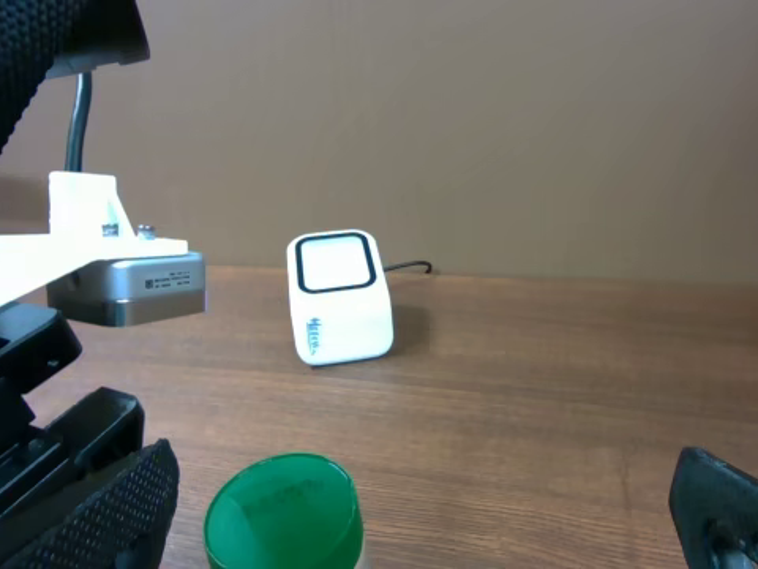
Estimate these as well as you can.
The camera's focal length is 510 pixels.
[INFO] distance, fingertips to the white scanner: 15 in
